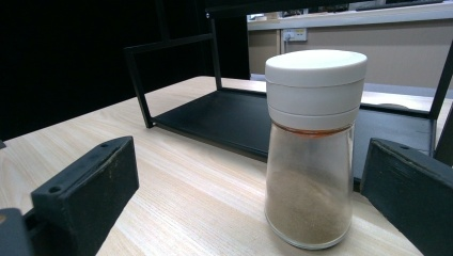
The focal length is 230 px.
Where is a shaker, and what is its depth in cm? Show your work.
Position in the image: (312, 148)
Opposite edges: (268, 149), (352, 149)
Span in pixels = 352 - 268 = 84 px
Real span ≈ 5.1 cm
Distance = focal length · real span / span in pixels = 230 · 5.1 / 84 = 14.0 cm
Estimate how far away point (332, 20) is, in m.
1.447
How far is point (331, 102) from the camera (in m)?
0.118
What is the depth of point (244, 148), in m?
0.280
